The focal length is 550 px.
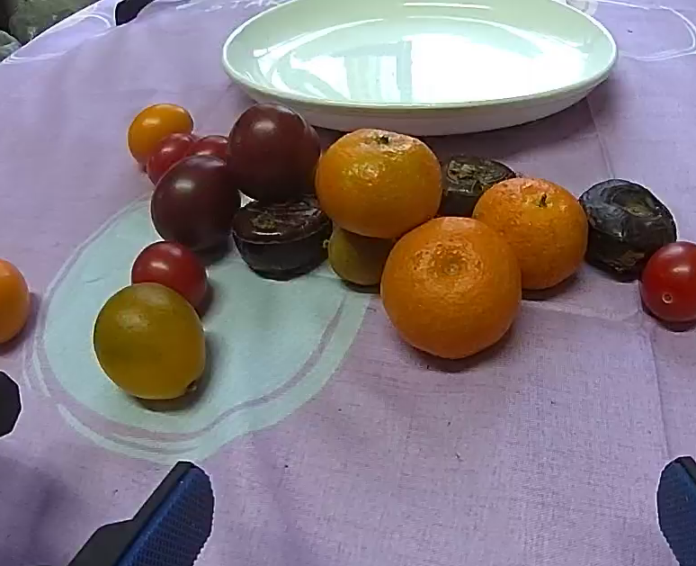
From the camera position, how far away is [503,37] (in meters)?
0.373

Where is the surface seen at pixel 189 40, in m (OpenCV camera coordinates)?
(-0.152, -0.221, 0.462)

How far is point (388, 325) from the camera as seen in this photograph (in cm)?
19.7

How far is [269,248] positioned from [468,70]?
0.681 feet

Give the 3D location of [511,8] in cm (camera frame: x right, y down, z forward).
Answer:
(12.2, -22.0, 38.9)

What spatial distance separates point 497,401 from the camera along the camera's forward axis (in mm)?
166

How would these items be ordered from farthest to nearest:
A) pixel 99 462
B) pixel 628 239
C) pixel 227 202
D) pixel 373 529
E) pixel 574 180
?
pixel 574 180
pixel 227 202
pixel 628 239
pixel 99 462
pixel 373 529

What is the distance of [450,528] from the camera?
139 millimetres

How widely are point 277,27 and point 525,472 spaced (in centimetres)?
36.2

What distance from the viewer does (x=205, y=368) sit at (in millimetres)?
193

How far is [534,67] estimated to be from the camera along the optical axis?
0.334 metres

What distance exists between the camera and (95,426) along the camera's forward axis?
0.585 ft

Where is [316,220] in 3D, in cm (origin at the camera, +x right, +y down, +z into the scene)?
(-1.3, -2.4, 21.7)

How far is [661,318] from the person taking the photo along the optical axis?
0.176 meters

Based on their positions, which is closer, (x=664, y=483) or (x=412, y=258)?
(x=664, y=483)

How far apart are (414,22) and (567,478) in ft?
1.230

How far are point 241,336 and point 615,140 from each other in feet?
0.719

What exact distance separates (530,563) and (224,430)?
0.335 feet

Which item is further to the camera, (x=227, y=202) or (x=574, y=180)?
(x=574, y=180)

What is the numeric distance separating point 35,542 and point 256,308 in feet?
0.395

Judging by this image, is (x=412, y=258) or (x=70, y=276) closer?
(x=412, y=258)

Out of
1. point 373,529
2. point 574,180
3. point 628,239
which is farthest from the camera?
point 574,180

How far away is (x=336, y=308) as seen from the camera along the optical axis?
8.18 inches
